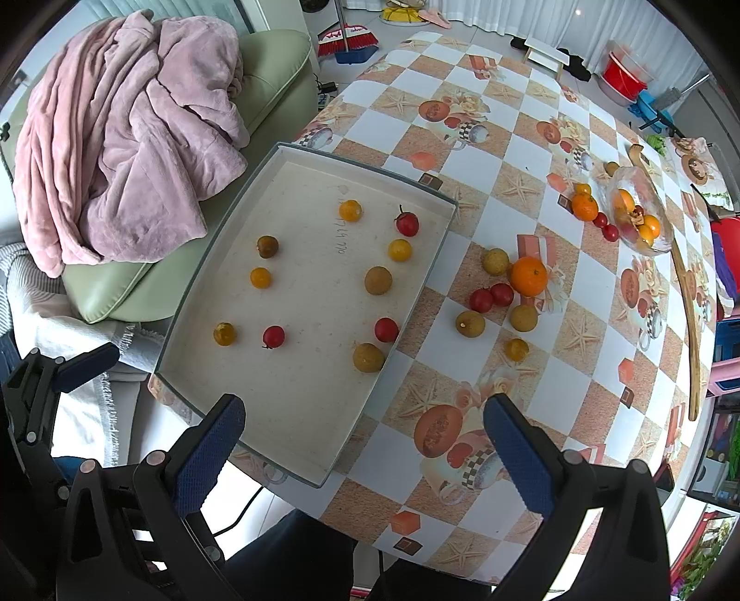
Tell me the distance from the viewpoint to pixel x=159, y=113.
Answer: 32.8 cm
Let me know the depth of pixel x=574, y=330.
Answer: 24.0 cm
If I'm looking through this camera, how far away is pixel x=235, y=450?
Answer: 25.8 cm
